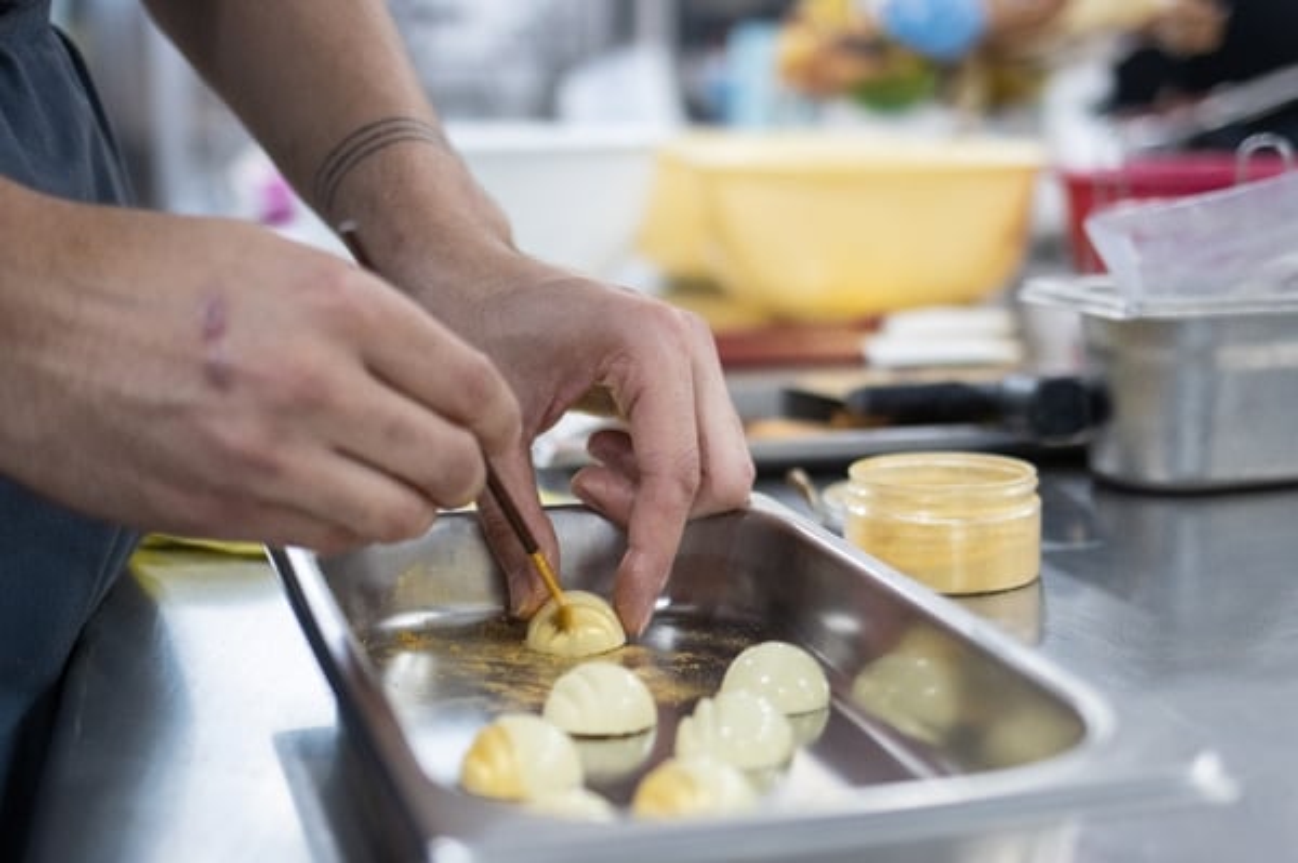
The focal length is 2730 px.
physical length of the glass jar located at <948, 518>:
0.07 m
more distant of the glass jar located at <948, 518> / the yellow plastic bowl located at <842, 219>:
the yellow plastic bowl
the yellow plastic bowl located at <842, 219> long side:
0.24 m
